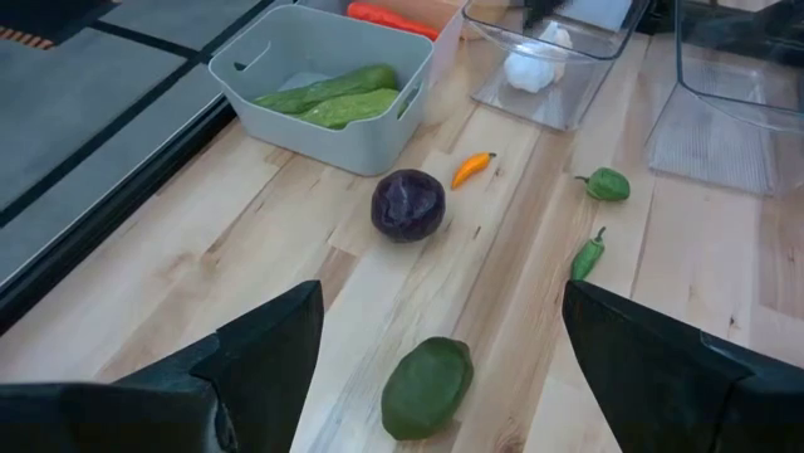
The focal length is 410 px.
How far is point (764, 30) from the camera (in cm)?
48.7
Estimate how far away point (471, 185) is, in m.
0.406
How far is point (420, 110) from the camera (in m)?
0.433
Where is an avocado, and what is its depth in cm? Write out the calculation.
Position in the image: (426, 386)
Opposite edges: (392, 372), (459, 405)
Size in pixels = √((459 − 392)² + (405 − 372)²) = 75 px
Real size ≈ 4.8 cm
Depth = focal length × real size ÷ size in pixels = 410 × 4.8 ÷ 75 = 26.2 cm
